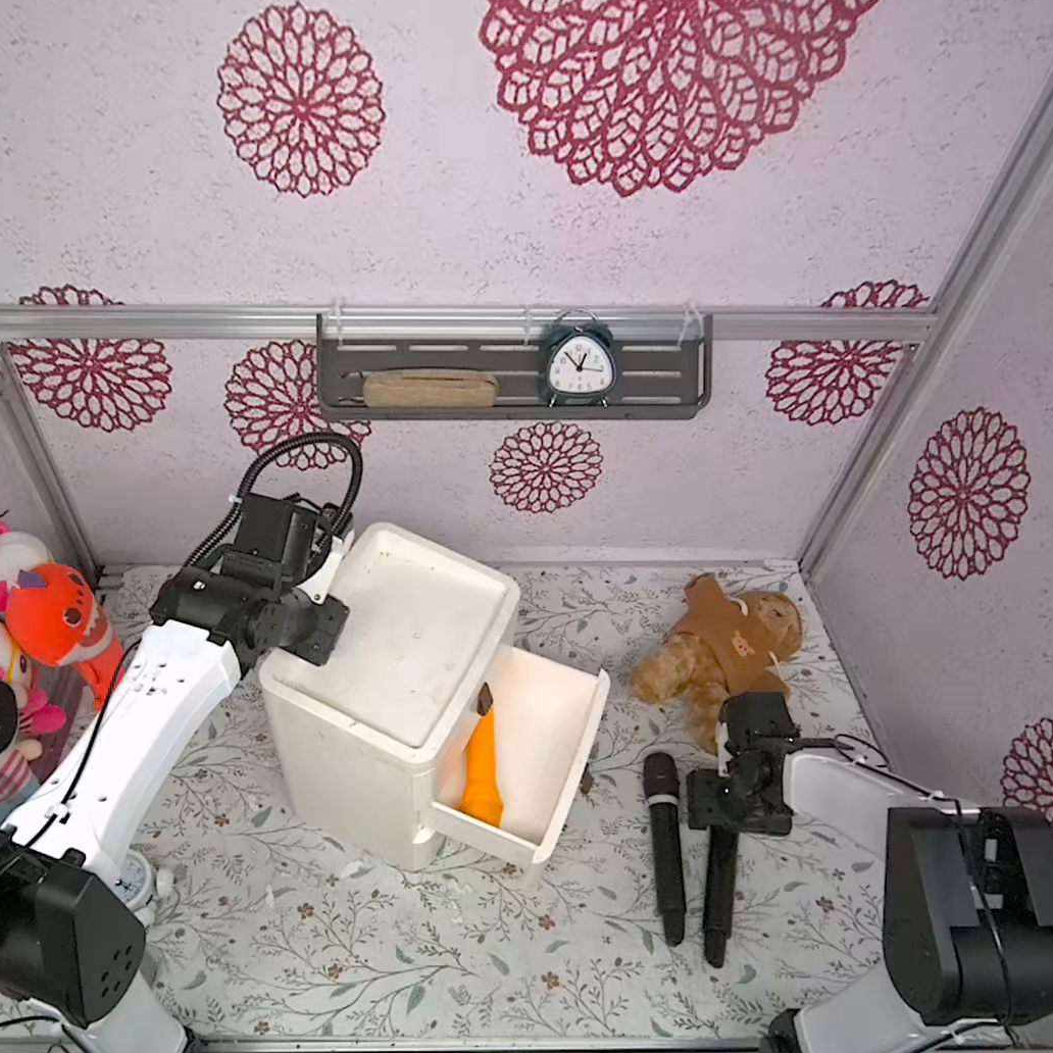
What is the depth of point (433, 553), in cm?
89.1
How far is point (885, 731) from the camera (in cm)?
109.7
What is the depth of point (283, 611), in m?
0.602
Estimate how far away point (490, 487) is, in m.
1.184
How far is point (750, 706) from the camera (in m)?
0.794
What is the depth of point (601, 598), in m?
1.207
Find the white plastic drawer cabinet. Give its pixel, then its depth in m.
(359, 741), 0.737 m
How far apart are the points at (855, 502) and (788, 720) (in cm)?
54.9
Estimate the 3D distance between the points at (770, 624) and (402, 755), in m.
0.603
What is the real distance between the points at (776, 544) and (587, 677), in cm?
56.1
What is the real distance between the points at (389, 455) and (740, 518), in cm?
57.8
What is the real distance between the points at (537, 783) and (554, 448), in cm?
51.4
